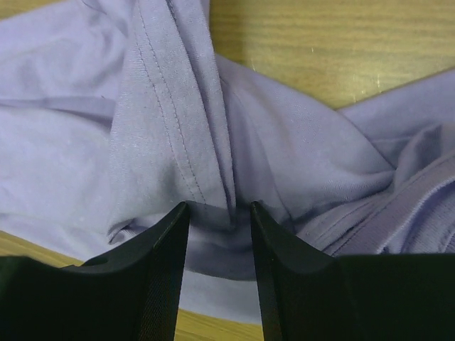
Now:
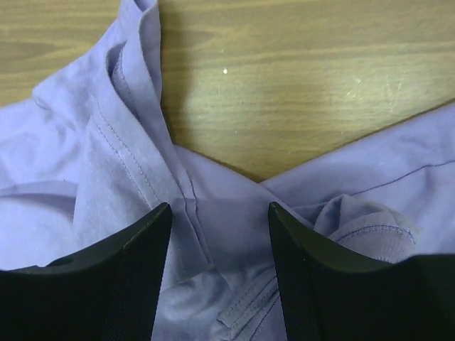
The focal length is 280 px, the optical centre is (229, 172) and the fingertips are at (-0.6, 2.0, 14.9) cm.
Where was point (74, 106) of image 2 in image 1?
[128, 3]
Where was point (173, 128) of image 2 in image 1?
[238, 42]
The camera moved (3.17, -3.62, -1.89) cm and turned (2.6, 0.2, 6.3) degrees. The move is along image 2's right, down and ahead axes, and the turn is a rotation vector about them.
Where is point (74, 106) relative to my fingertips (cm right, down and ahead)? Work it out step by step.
Same point in image 1: (128, 3)
Lens distortion: small
With the camera's turn undone = (128, 3) rotated by (-2.6, -0.2, -6.3) degrees = (113, 31)
Parallax in y = 31 - 106 = -75 px
Pixels from centre = 31 - 172 = -141 px
Depth = (focal length × move down - pixels from centre × move ahead) / parallax = (280 × (-3.62) - (-141) × (-1.89)) / (-75) = (-1013.6 - 266.49) / (-75) = -1280.09 / (-75) = 17.1 cm
Right of the camera = (x - centre x) × depth / focal length = (74 - 229) × 17.1 / 280 = -9.5 cm
Down from the camera = (y - centre y) × depth / focal length = (106 - 172) × 17.1 / 280 = -4.0 cm
Offset = (right, down, depth) - fingertips = (-9.5, -4.0, 17.1) - (-0.6, 2.0, 14.9) = (-8.9, -6.0, 2.2) cm
Between the fingers? no
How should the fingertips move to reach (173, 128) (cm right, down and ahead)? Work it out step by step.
Same point in image 1: (238, 42)
Lens distortion: small
With the camera's turn undone = (238, 42) rotated by (-2.6, -0.2, -6.3) degrees = (224, 57)
Parallax in y = 57 - 128 = -71 px
Pixels from centre = 57 - 172 = -115 px
Depth = (focal length × move down - pixels from centre × move ahead) / parallax = (280 × (-3.62) - (-115) × (-1.89)) / (-71) = (-1013.6 - 217.35) / (-71) = -1230.95 / (-71) = 17.3 cm
Right of the camera = (x - centre x) × depth / focal length = (173 - 229) × 17.3 / 280 = -3.5 cm
Down from the camera = (y - centre y) × depth / focal length = (128 - 172) × 17.3 / 280 = -2.7 cm
Offset = (right, down, depth) - fingertips = (-3.5, -2.7, 17.3) - (-0.6, 2.0, 14.9) = (-2.9, -4.7, 2.4) cm
Between the fingers? no
